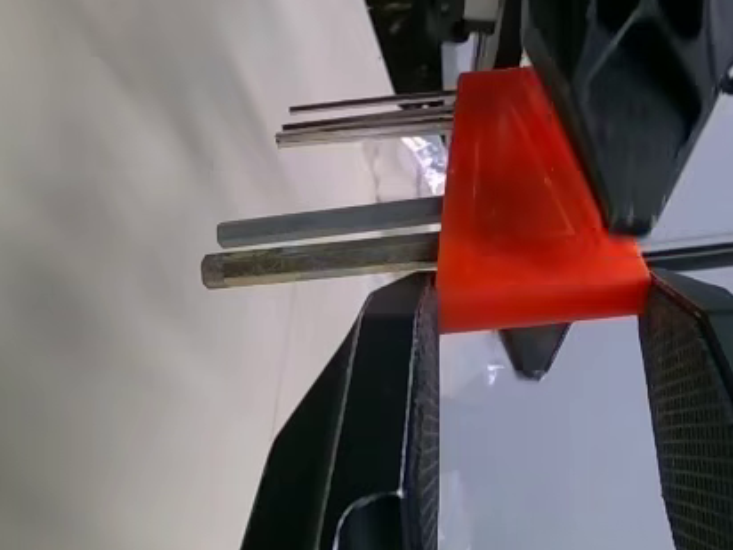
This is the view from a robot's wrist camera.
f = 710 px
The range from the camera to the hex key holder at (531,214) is 9 centimeters.
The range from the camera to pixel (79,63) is 19 centimeters.
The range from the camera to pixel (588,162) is 9 centimeters.
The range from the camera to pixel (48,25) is 18 centimeters.
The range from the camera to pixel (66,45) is 19 centimeters.
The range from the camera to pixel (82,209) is 18 centimeters.
